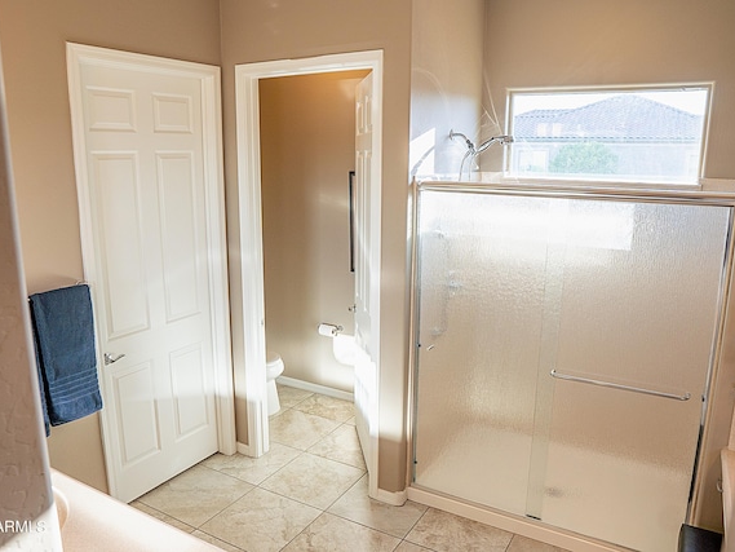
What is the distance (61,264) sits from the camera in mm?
2633

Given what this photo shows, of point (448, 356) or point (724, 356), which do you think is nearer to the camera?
point (724, 356)

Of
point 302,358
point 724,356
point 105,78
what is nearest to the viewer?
point 724,356

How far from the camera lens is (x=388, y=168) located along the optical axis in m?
2.90

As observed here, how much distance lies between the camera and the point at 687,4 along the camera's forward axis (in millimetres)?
3225

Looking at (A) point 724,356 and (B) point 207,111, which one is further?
(B) point 207,111

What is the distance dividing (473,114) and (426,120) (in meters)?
0.86

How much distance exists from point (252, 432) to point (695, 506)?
7.87ft

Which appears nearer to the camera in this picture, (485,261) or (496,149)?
(485,261)

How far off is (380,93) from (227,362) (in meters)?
1.84

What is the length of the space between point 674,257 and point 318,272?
8.28 feet

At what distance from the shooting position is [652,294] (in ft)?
8.23

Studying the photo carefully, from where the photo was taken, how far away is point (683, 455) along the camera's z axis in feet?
8.29

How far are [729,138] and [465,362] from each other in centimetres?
195

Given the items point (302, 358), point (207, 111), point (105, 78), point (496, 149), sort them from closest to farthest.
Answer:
1. point (105, 78)
2. point (207, 111)
3. point (496, 149)
4. point (302, 358)

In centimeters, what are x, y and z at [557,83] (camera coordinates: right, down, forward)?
(118, -120, 363)

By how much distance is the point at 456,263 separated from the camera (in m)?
2.99

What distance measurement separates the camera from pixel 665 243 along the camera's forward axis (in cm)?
244

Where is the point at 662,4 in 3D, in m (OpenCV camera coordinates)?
(1.66, -1.53, 3.28)

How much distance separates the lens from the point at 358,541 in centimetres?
287

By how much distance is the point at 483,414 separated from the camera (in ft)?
9.92

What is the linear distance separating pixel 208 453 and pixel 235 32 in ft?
8.16

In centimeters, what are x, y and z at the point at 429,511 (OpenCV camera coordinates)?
(34, 127, 314)
